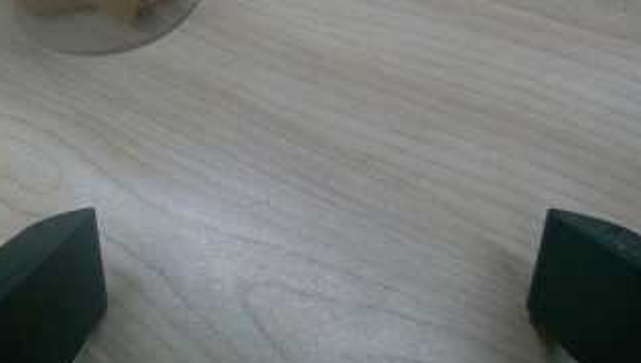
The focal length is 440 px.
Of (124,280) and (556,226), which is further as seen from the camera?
(124,280)

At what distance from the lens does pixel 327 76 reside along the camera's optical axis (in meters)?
0.151

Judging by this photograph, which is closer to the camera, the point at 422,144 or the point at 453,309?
the point at 453,309

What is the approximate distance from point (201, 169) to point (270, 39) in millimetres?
57

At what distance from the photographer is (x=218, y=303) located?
0.111 metres

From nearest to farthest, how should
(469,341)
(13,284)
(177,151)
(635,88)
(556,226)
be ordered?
(13,284)
(556,226)
(469,341)
(177,151)
(635,88)

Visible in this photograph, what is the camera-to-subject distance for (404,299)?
0.380 feet

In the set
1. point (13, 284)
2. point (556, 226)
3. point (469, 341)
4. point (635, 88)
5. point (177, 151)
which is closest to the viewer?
point (13, 284)

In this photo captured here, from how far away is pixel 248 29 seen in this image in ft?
0.523

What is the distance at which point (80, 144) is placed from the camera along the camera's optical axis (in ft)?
0.432

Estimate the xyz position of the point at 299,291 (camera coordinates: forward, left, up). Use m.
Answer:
(0.114, 0.006, -0.029)

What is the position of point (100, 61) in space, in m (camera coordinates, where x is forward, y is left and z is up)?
(0.148, 0.077, 0.042)

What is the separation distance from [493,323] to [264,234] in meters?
0.063

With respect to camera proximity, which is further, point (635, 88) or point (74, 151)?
point (635, 88)

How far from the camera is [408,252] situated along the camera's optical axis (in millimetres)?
122

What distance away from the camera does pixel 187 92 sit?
0.144 meters

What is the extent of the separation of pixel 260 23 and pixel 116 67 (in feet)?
0.176

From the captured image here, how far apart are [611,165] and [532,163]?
24 mm

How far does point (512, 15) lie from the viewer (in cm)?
17.0

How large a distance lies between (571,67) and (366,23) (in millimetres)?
71

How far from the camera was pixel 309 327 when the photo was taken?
110 millimetres

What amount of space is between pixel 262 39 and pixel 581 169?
0.110 meters

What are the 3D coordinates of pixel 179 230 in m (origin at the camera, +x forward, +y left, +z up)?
(0.120, 0.040, -0.014)
